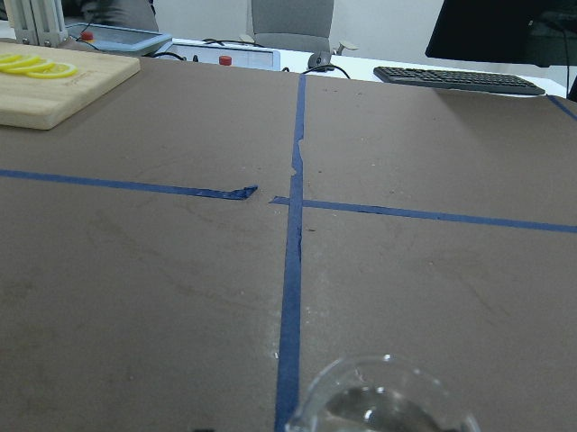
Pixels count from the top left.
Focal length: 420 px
The surface at [44, 387] has a depth from the camera of 180 mm.
The surface at [429, 380] is at a depth of 203 mm.
From the camera's viewpoint, the closer of the surface at [340, 211] and the surface at [16, 220] is the surface at [16, 220].
The picture puts the surface at [228, 150] at a depth of 399 mm.
Measured from the camera, the surface at [553, 213] is 359 mm away.
In this image, the depth of the surface at [309, 78] is roughly 648 mm.
The segment joining the surface at [340, 211] and the surface at [429, 380] has a length of 153 mm.
In the real scene, the surface at [44, 387] and the surface at [228, 150] are separated by 263 mm, point to point.
